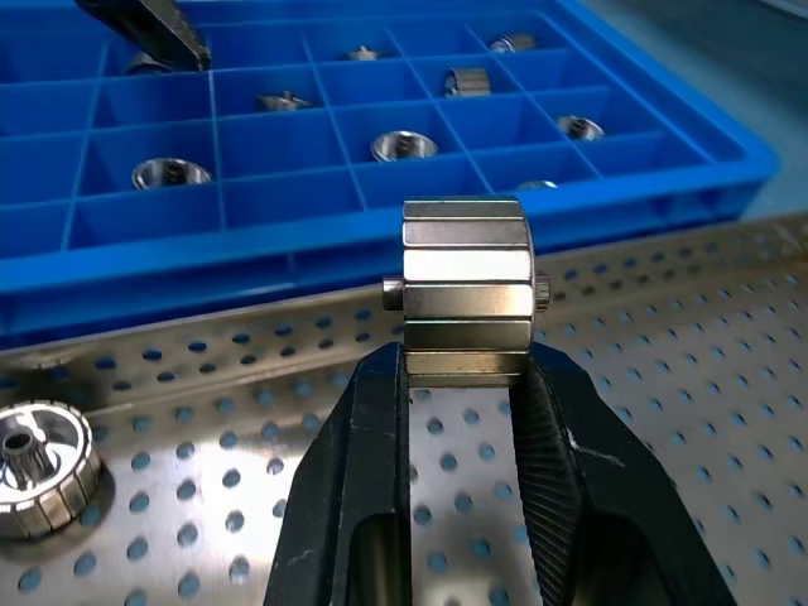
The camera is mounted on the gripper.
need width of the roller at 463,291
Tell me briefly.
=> For the roller at 463,291, the width is 3.2 cm.
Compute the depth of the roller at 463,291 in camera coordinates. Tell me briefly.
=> From the viewpoint of this photo, the roller at 463,291 is 8.9 cm away.
